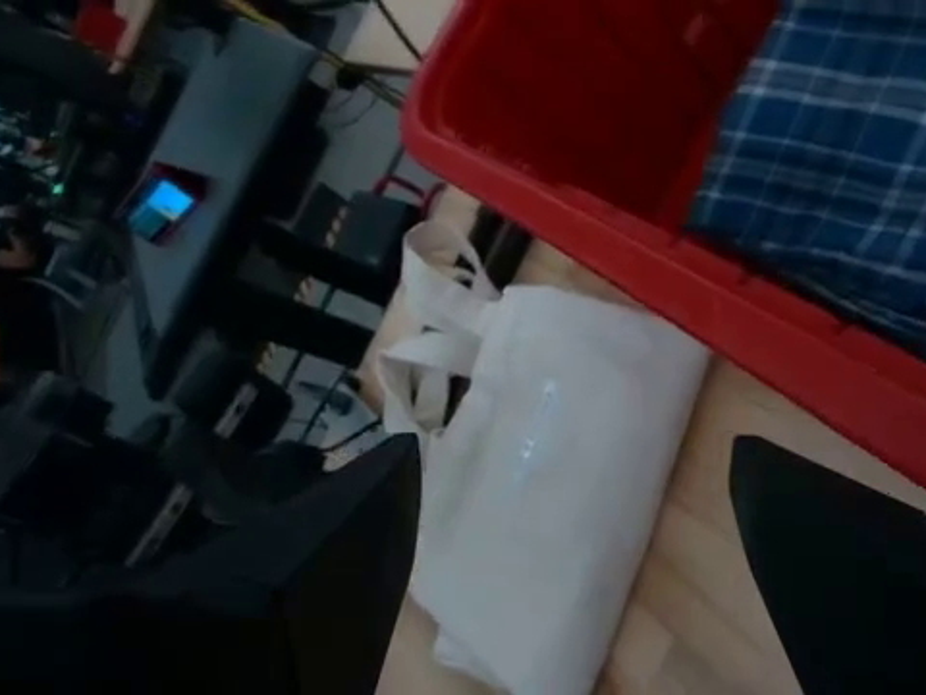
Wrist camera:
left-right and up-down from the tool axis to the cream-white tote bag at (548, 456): 1.2 cm to the right, then 18.6 cm down
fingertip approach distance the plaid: 25.1 cm
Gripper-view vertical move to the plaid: up
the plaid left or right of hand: right
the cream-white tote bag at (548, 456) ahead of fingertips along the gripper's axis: 31.9 cm
